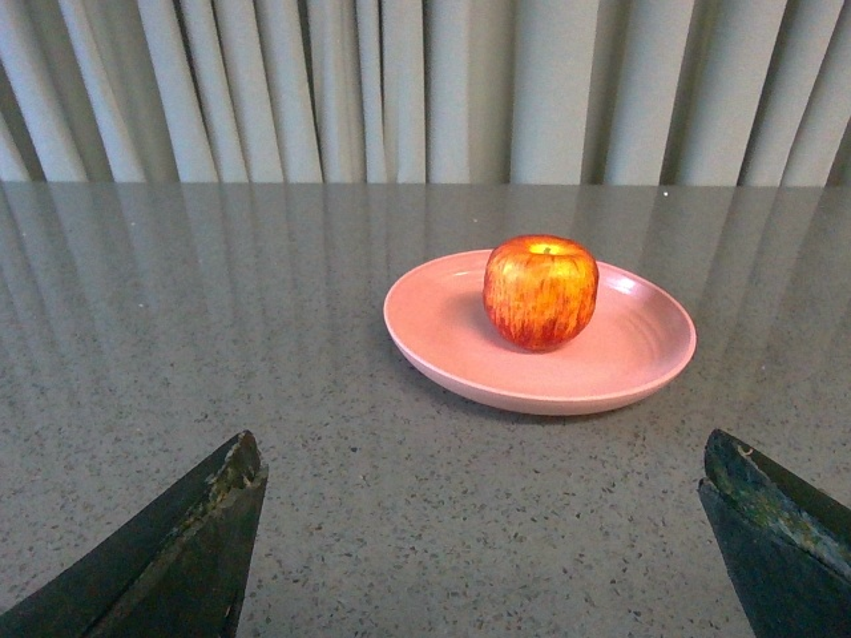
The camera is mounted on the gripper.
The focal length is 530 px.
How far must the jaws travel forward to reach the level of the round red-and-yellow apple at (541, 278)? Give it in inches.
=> 7.5 inches
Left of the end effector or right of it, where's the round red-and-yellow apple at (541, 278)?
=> Right
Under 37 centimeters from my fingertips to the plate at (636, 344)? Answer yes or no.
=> Yes
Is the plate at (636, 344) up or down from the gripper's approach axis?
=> Down
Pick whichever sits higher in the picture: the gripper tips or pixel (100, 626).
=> The gripper tips
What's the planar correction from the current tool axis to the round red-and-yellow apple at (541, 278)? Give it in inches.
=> Right: 2.2 inches, down: 2.1 inches
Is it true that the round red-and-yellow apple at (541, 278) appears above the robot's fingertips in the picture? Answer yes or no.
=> Yes
